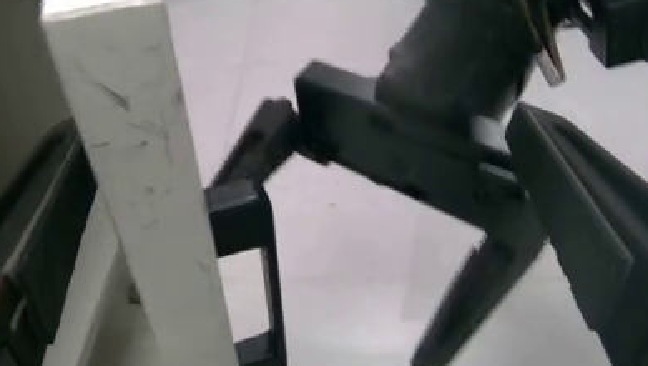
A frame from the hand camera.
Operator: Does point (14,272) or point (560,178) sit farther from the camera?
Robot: Point (560,178).
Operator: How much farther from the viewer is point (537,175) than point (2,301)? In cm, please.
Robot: 4.1cm.
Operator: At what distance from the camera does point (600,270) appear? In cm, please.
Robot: 9.3cm.
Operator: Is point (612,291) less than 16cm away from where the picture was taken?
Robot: Yes.
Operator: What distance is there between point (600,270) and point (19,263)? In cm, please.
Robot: 9.2cm.
